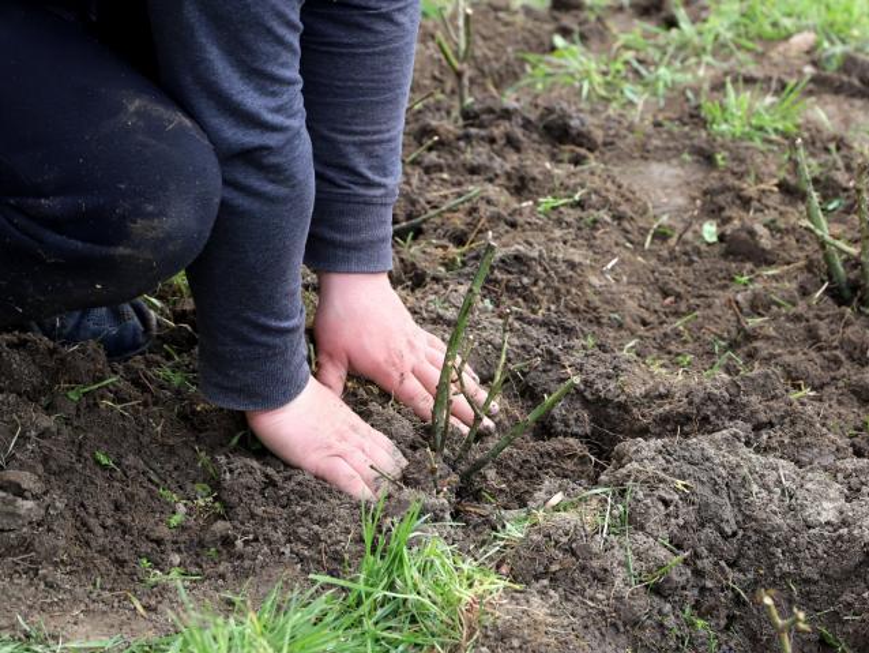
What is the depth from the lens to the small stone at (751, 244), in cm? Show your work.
Edges: (720, 242), (772, 242)
Actual size across the line of sight ≈ 12.8 cm
Apparent size = 772 - 720 = 52 px
Focal length ≈ 1290 px
Depth = focal length * actual size / apparent size = 1290 * 12.8 / 52 = 317.5 cm
